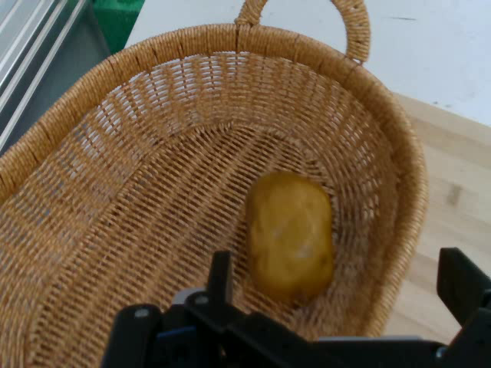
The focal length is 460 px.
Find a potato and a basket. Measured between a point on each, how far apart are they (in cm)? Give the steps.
Potato: pixel (291, 235), depth ≈ 28.9 cm
Basket: pixel (116, 199), depth ≈ 37.1 cm
Difference across the image ≈ 13.3 cm
Depth difference = 37.1 - 28.9 = 8.2 cm
Distance = sqrt(difference across the image^2 + depth difference^2) = sqrt(13.3^2 + 8.2^2) = 15.6 cm
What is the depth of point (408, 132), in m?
0.305
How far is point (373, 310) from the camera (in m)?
0.248
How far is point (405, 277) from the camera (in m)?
0.330
